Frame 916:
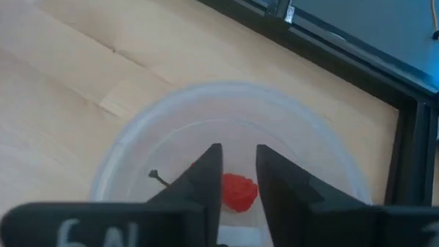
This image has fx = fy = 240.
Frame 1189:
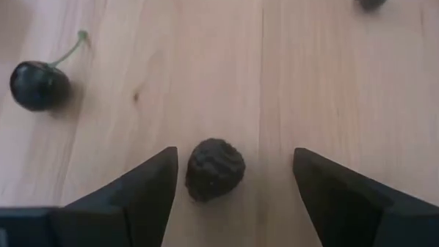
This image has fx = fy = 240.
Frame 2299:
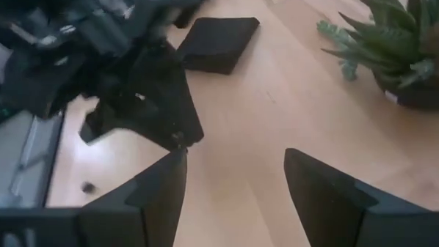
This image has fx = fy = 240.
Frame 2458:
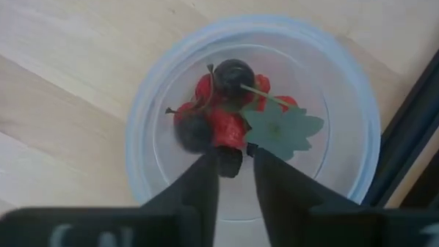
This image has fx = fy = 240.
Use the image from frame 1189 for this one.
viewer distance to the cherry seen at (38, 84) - 4.3 inches
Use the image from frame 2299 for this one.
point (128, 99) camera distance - 8.2 inches
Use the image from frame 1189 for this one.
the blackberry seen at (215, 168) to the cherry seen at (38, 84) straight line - 3.6 inches
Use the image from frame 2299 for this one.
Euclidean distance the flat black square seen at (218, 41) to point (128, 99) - 8.1 inches
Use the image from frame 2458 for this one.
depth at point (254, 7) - 6.5 inches
